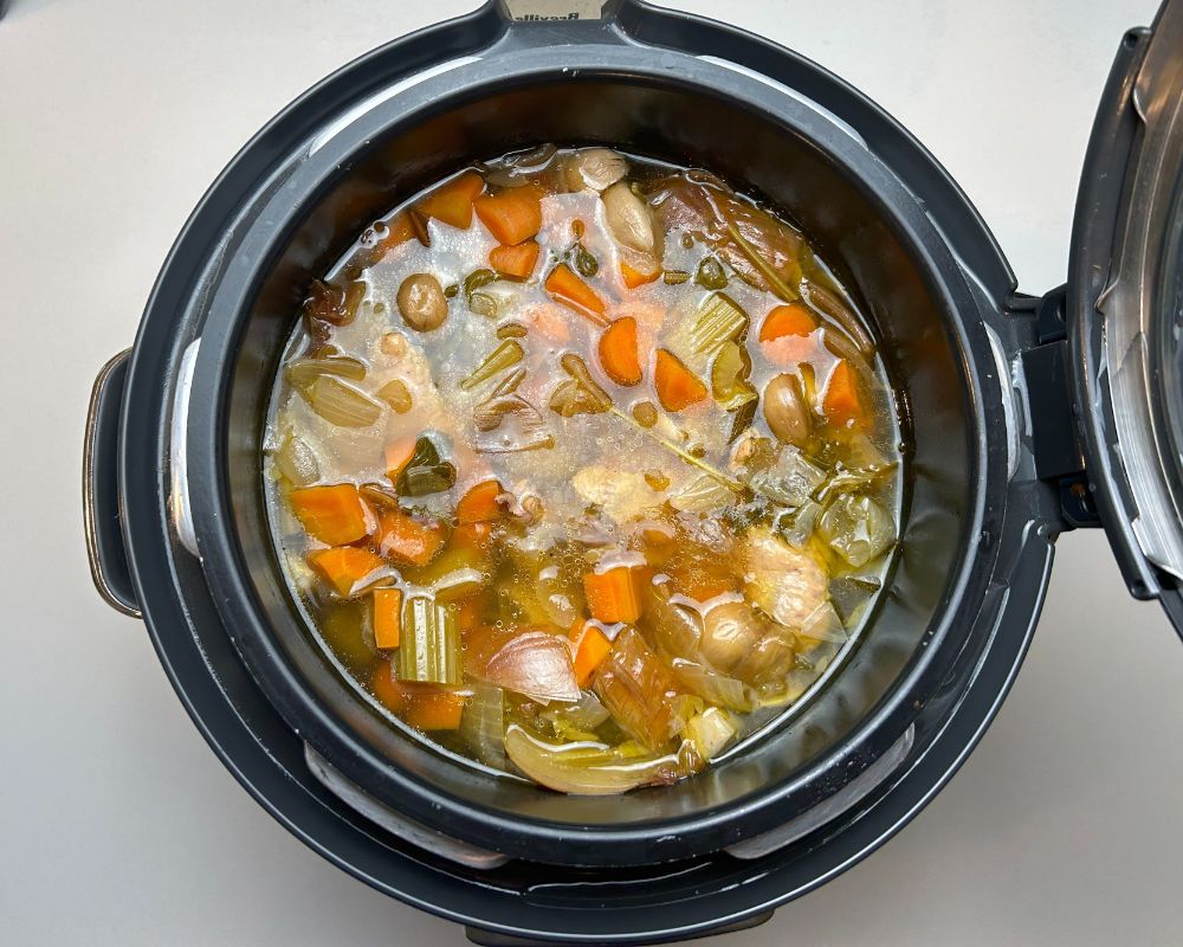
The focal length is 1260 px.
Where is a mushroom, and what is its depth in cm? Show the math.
Location: (787, 410)
Opposite edges: (777, 375), (799, 446)
Size in pixels = sqrt((799 - 777)^2 + (446 - 375)^2) = 74 px
Physical size: about 2.6 cm
Distance = focal length * physical size / size in pixels = 1260 * 2.6 / 74 = 44.3 cm
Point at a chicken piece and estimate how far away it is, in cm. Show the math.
Location: (783, 579)
Opposite edges: (748, 535), (812, 614)
Size in pixels = sqrt((812 - 748)^2 + (614 - 535)^2) = 102 px
Physical size: about 3.5 cm
Distance = focal length * physical size / size in pixels = 1260 * 3.5 / 102 = 43.2 cm
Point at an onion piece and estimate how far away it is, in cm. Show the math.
Location: (590, 766)
Opposite edges: (505, 752), (687, 773)
Size in pixels = sqrt((687 - 505)^2 + (773 - 752)^2) = 183 px
Physical size: about 6.1 cm
Distance = focal length * physical size / size in pixels = 1260 * 6.1 / 183 = 42.0 cm
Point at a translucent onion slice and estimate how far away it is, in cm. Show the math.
Location: (523, 663)
Opposite edges: (465, 643), (577, 683)
Size in pixels = sqrt((577 - 465)^2 + (683 - 643)^2) = 119 px
Physical size: about 4.0 cm
Distance = focal length * physical size / size in pixels = 1260 * 4.0 / 119 = 42.4 cm
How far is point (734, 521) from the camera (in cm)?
43.6
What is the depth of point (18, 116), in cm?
49.6
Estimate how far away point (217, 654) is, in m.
0.40
